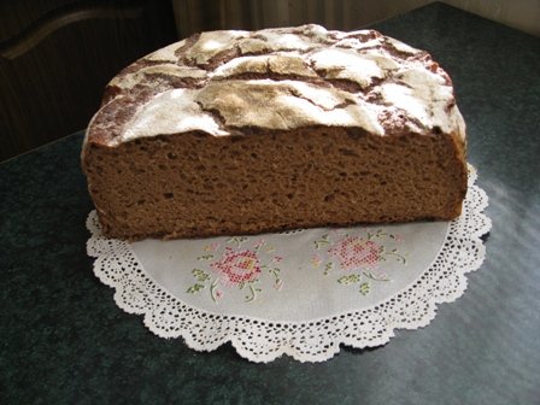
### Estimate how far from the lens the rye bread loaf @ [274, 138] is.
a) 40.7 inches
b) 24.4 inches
b

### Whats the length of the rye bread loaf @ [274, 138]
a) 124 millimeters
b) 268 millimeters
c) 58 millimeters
b

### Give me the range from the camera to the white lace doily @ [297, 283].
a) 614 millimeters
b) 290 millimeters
a

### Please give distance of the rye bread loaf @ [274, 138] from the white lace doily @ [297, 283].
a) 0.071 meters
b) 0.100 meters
b

